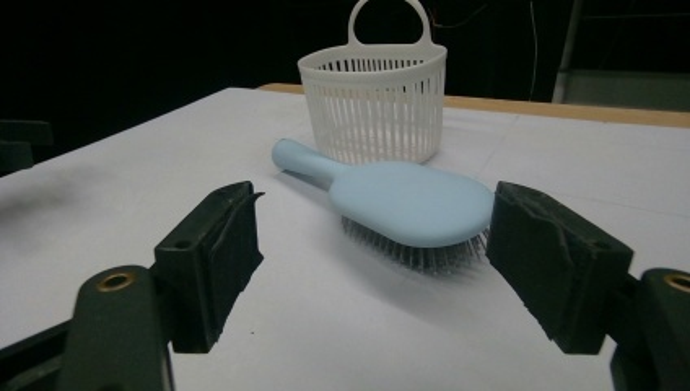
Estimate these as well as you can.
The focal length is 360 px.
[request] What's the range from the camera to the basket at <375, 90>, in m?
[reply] 0.276m
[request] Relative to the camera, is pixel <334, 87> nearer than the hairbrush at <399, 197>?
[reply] No
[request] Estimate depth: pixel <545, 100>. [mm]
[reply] 1477mm
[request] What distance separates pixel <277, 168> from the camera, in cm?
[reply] 35.9cm
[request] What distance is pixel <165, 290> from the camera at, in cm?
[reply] 6.8cm
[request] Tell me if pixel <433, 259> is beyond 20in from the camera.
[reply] No
